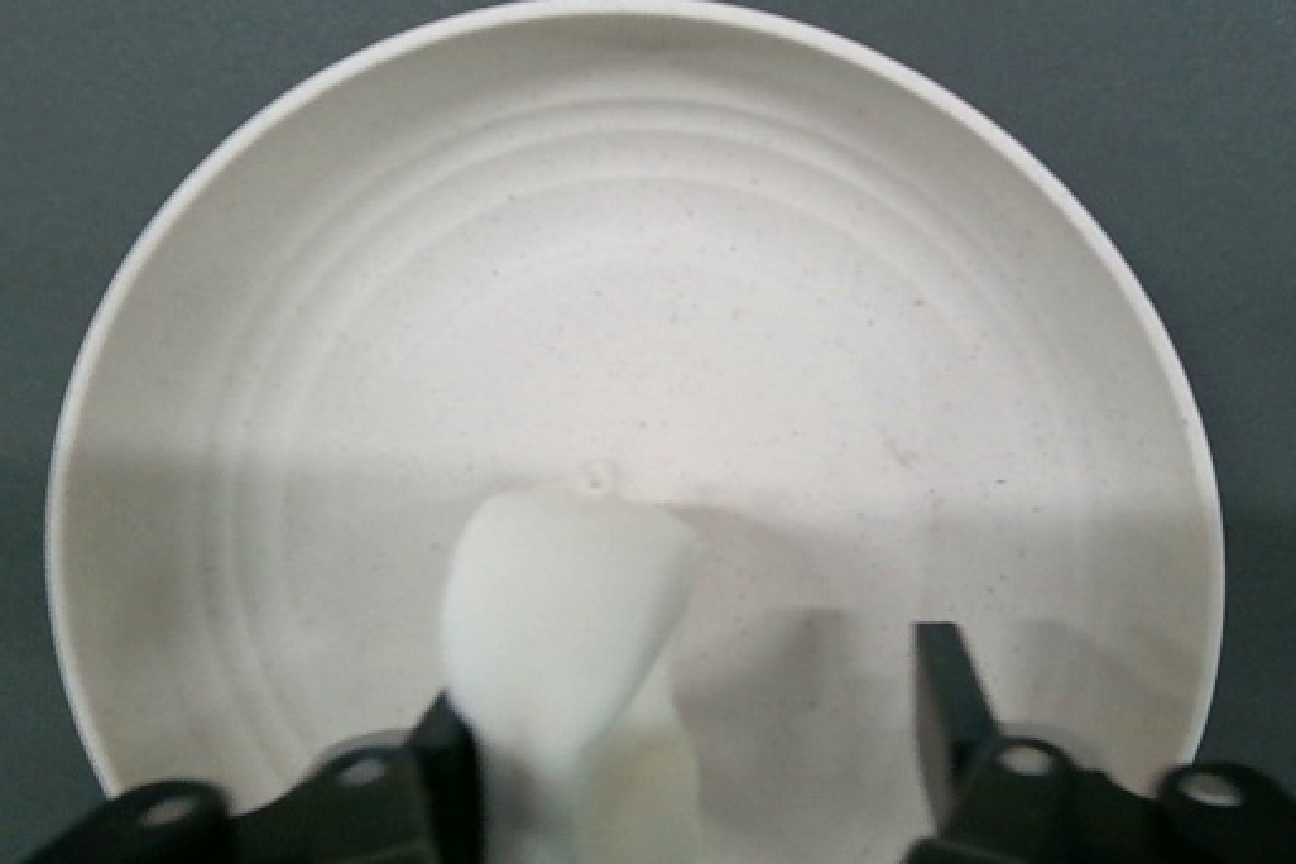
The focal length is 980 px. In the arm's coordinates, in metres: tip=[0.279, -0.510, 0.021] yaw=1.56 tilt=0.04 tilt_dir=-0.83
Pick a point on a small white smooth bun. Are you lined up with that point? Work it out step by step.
Small white smooth bun: at (564, 696)
Going straight down, the gripper lands at: (737, 646)
Gap right in the picture ≈ -0.017 m
Gap up in the picture ≈ 0.021 m (measured in the arm's xy plane; from this camera angle, the point appears below the landing spot)
Picture right, in the arm's axes = (cos(yaw), sin(yaw)) = (cos(1.56), sin(1.56)) = (0.011, 1.000)
Picture up, in the arm's axes = (-sin(yaw), cos(yaw)) = (-1.000, 0.011)
Move = gap right × picture right + gap up × picture up = -0.017 × (0.011, 1.000) + 0.021 × (-1.000, 0.011) = (-0.021, -0.017) m
Target = tip + move = (0.279, -0.510) + (-0.021, -0.017) = (0.258, -0.527) m
Length of the move = √((-0.021)² + (-0.017)²) = 0.027 m
Lined up (within 0.02 m)? 0.027 ≥ 0.02, so no
